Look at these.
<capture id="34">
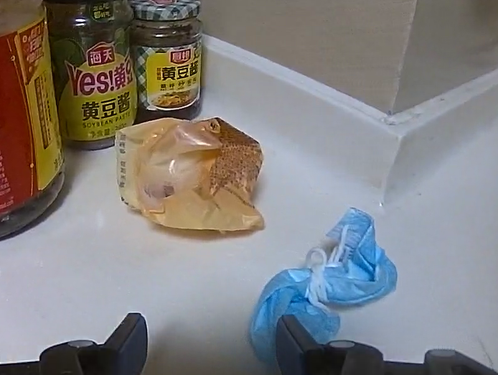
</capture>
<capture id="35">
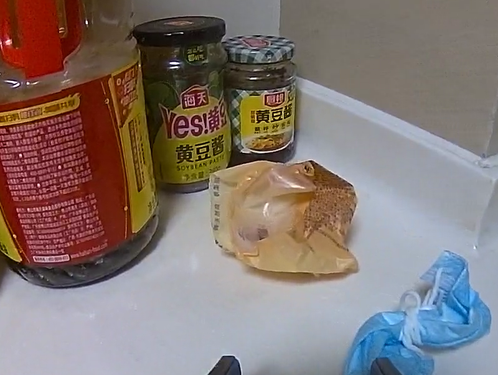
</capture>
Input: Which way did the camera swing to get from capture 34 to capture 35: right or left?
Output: Left.
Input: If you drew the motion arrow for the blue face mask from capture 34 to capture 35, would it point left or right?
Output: Right.
